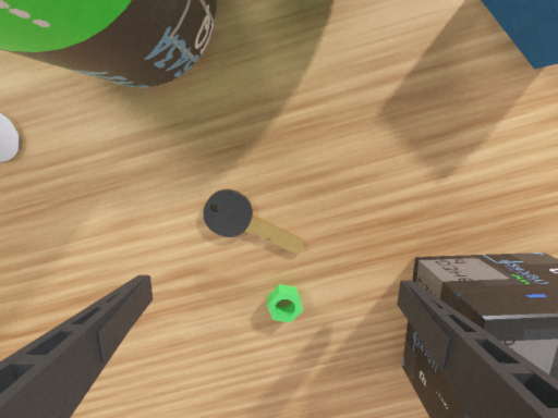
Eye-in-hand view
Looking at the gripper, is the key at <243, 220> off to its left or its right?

Left

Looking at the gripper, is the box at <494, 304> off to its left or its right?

Right

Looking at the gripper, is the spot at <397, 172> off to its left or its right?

Right

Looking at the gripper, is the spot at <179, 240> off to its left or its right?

Left

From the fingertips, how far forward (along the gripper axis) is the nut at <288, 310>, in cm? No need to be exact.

About 2 centimetres

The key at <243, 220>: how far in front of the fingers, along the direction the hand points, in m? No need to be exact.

About 0.02 metres

